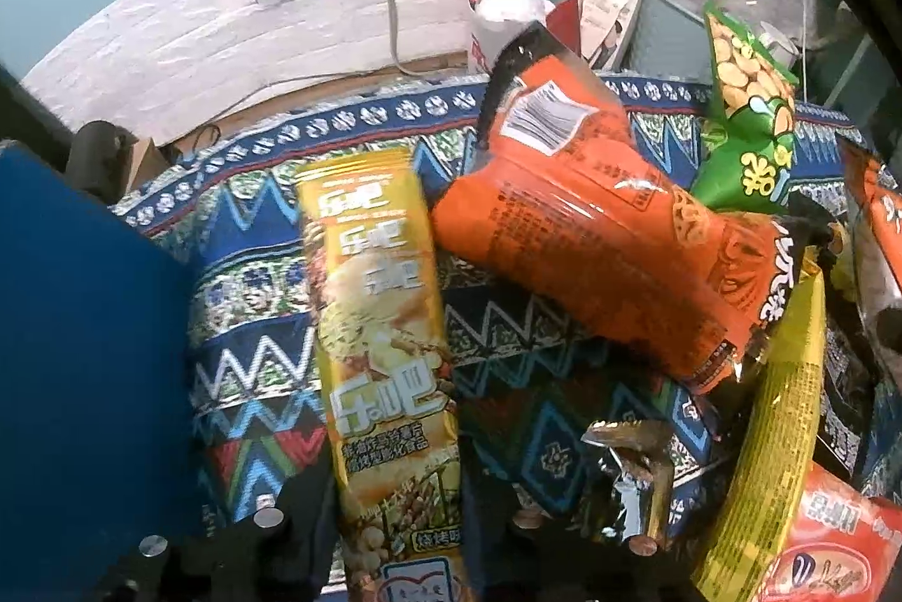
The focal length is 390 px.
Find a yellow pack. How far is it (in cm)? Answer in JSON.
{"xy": [373, 289], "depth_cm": 11.2}
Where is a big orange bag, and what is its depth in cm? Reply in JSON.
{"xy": [561, 208], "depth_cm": 9.8}
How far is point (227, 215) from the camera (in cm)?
15.6
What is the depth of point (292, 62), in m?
0.593
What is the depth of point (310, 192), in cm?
12.0
